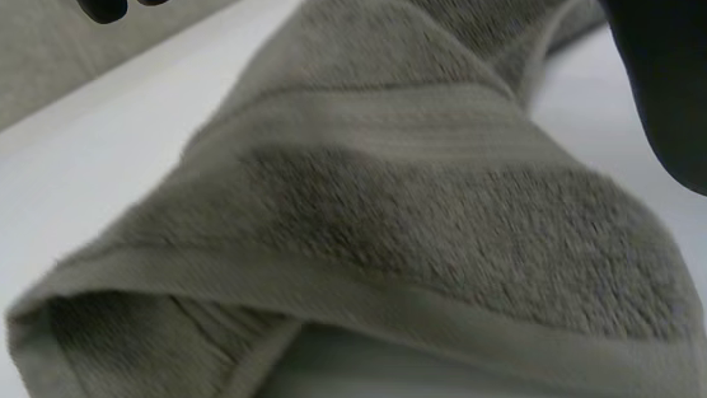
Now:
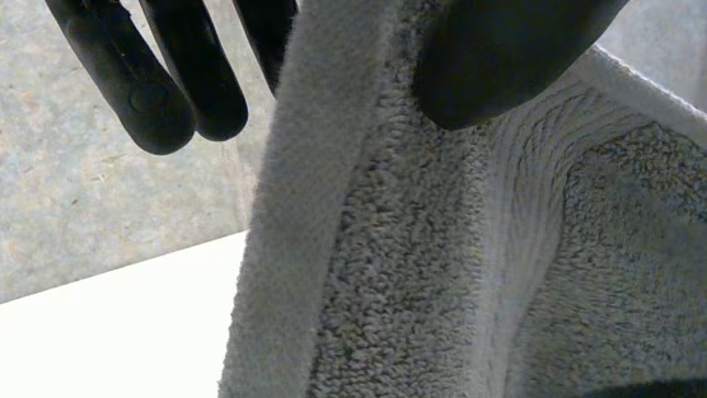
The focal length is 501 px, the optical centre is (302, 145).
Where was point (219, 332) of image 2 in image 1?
[83, 154]
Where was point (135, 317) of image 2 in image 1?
[1, 172]
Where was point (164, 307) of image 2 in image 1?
[28, 156]
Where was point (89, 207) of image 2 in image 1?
out of view
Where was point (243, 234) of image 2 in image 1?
[94, 82]
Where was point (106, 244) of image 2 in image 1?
out of view
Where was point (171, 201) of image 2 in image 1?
[5, 67]
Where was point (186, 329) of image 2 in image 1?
[52, 163]
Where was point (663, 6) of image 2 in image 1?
out of view
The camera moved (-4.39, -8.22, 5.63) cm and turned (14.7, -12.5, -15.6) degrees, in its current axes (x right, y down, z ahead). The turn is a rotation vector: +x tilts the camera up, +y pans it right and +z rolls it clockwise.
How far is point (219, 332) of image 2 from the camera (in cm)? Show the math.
Same point in image 1: (83, 154)
Lens distortion: small
Without the rotation = (83, 154) rotated by (-14.7, 12.5, 15.6) degrees = (188, 236)
Parallax in y = 236 - 332 = -96 px
Pixels from centre = 236 - 145 = 91 px
Depth = (focal length * move down - pixels from centre * move ahead) / parallax = (501 * (-8.22) - 91 * 5.63) / (-96) = (-4118.22 - 512.33) / (-96) = -4630.55 / (-96) = 48.2 cm
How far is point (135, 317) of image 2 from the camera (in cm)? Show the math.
Same point in image 1: (1, 172)
Lens distortion: small
Without the rotation = (1, 172) rotated by (-14.7, 12.5, 15.6) degrees = (115, 231)
Parallax in y = 231 - 317 = -86 px
Pixels from centre = 231 - 145 = 86 px
Depth = (focal length * move down - pixels from centre * move ahead) / parallax = (501 * (-8.22) - 86 * 5.63) / (-86) = (-4118.22 - 484.18) / (-86) = -4602.4 / (-86) = 53.5 cm
